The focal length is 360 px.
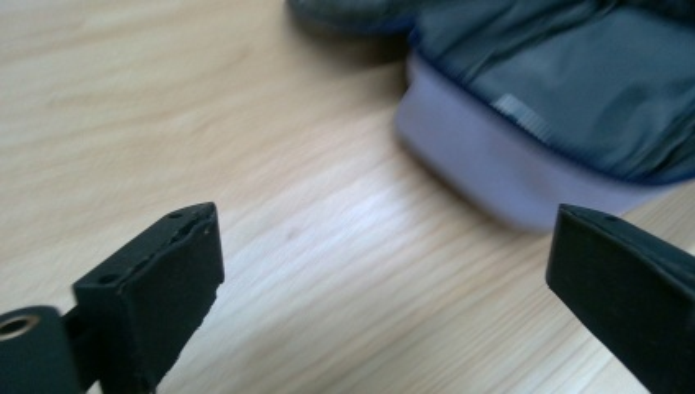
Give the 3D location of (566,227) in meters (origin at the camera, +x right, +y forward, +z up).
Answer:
(0.051, 0.083, -0.007)

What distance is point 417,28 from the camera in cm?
16.3

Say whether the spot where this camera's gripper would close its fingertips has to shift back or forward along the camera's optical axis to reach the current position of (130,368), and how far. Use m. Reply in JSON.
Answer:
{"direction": "back", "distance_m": 0.053}

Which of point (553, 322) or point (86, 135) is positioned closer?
point (553, 322)

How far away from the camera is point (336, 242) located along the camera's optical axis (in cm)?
14.1

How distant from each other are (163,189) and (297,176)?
5.6 centimetres

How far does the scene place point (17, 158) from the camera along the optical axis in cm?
14.9

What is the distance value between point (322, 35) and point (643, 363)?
20.5 centimetres

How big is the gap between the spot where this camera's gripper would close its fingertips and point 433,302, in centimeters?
4.2

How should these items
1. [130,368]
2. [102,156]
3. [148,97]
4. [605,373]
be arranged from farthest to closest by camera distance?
[148,97] → [102,156] → [605,373] → [130,368]

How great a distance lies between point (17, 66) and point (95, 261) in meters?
0.126

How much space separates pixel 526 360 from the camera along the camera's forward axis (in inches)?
4.86

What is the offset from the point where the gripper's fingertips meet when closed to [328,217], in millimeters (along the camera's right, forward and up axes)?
(-17, 33, -1)

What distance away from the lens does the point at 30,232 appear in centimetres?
13.2

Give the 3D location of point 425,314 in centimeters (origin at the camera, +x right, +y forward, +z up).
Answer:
(2.8, 12.9, -4.2)

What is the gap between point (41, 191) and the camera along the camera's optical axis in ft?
0.465

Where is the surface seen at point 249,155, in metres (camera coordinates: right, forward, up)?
(-0.044, 0.160, 0.019)

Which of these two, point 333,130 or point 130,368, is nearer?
point 130,368

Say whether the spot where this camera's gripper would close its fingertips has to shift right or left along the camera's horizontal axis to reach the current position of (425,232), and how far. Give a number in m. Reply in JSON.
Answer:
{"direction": "right", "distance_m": 0.022}

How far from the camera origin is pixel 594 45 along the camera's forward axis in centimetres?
21.4

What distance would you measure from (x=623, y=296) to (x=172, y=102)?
186 mm

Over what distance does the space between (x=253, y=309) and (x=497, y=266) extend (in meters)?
0.095

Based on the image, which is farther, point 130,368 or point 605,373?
point 605,373

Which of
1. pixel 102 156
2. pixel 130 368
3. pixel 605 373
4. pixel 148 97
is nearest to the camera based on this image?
pixel 130 368

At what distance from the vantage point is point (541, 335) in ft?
0.421

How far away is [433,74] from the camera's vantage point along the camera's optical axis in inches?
5.38
